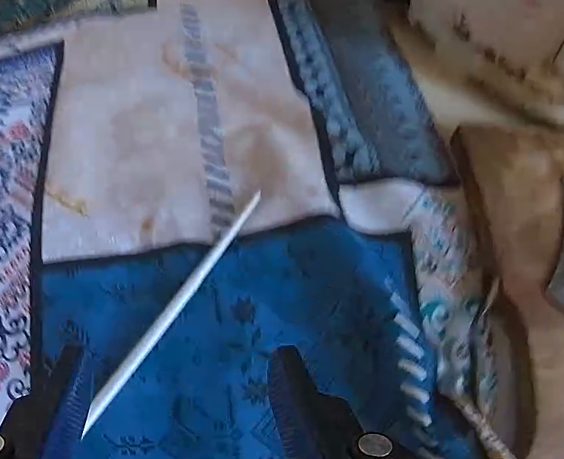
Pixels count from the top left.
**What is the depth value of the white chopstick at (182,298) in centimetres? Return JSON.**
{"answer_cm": 20.6}

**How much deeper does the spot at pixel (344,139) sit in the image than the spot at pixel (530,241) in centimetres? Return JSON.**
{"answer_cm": 3.6}

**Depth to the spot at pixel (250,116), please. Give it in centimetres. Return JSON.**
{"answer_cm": 26.5}

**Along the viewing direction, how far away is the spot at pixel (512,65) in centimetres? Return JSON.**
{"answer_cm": 24.4}

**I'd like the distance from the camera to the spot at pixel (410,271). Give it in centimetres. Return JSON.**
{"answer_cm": 22.5}

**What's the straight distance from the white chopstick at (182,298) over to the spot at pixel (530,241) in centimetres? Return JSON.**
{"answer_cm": 18.3}

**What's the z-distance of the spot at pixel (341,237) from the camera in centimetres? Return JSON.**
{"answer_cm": 21.7}

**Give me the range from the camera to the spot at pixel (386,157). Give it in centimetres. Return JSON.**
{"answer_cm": 25.5}

